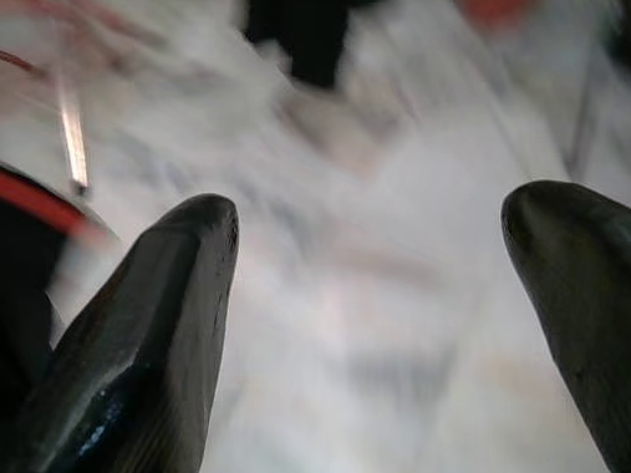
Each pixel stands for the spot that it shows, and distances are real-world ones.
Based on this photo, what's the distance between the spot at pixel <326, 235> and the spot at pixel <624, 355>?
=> Best guess: 88.2 centimetres.
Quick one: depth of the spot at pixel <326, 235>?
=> It's roughly 95.0 centimetres from the lens.
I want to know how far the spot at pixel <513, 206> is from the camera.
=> Depth: 9.6 centimetres.
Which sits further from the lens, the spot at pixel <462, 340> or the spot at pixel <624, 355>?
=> The spot at pixel <462, 340> is deeper.
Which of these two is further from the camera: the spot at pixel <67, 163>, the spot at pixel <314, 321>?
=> That would be the spot at pixel <67, 163>.
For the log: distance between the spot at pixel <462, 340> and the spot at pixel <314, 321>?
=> Best guess: 25.2 centimetres.
